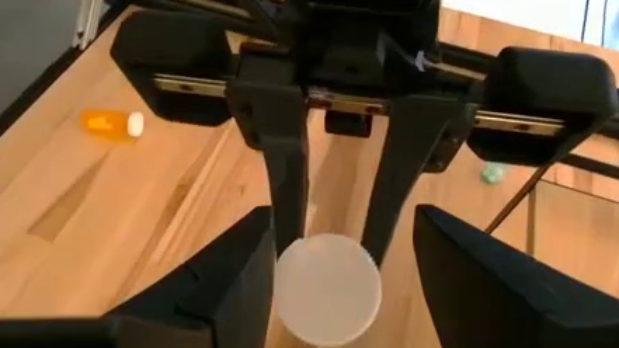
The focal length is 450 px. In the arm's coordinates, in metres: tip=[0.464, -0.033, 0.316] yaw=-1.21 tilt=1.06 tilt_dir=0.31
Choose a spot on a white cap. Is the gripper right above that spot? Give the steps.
White cap: pixel (326, 292)
Where the gripper would land: (349, 238)
Offset right in the picture ~ -0.006 m
Offset up in the picture ~ -0.012 m
Picture right, in the arm's axes = (cos(yaw), sin(yaw)) = (cos(-1.21), sin(-1.21)) = (0.353, -0.936)
Picture up, in the arm's axes = (-sin(yaw), cos(yaw)) = (0.936, 0.353)
Move = offset right * picture right + offset up * picture up = -0.006 * (0.353, -0.936) + (-0.012) * (0.936, 0.353) = (-0.013, 0.001) m
Goal = tip + move = (0.464, -0.033) + (-0.013, 0.001) = (0.451, -0.032) m
Length of the move = sqrt((-0.013)**2 + 0.001**2) = 0.013 m
Lined up (within 0.02 m)? 0.013 < 0.02, so yes
